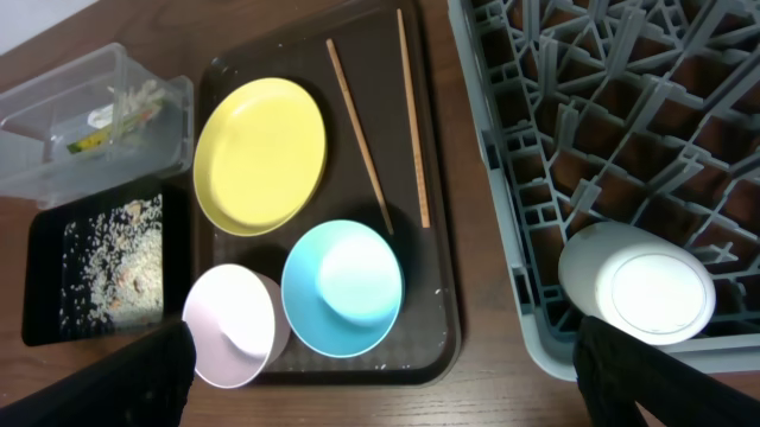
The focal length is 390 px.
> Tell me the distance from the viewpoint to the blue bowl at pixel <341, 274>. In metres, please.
0.384 m.
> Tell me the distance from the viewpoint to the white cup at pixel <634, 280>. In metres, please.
0.208 m.
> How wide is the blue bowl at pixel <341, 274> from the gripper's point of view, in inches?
4.4 in.
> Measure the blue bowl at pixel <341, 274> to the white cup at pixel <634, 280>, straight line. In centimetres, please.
24.9 cm.
